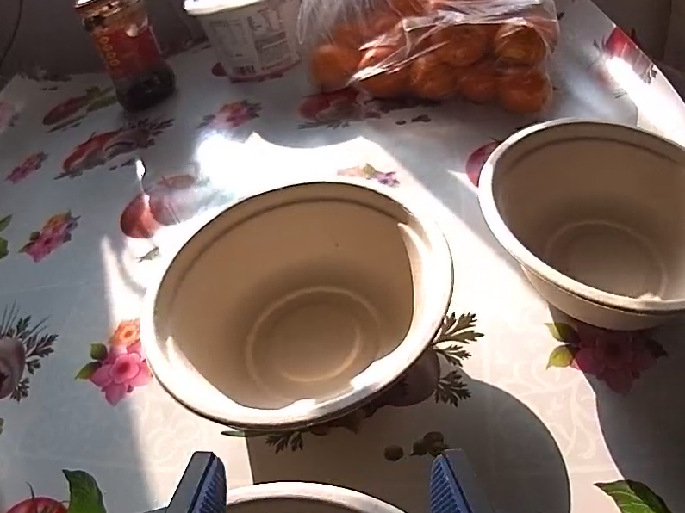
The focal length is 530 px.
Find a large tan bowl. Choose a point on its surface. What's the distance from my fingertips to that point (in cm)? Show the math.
Where the fingertips would meet: at (328, 473), depth: about 12.9 cm
Large tan bowl: at (303, 299), depth: about 26.9 cm
Ahead = object depth - fingertip depth = 26.9 - 12.9 = 14.0 cm
Right of the fingertips: about -1.2 cm
Down from the fingertips: about -5.1 cm
Total distance = sqrt(ahead^2 + right^2 + down^2) = sqrt(14.0^2 + (-1.2)^2 + (-5.1)^2) = 14.9 cm
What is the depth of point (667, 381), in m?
0.20
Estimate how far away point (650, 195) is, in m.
0.24
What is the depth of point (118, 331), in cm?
29.7
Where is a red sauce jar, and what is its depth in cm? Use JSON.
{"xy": [111, 9], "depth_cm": 41.4}
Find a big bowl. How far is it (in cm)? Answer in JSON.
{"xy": [628, 234], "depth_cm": 24.8}
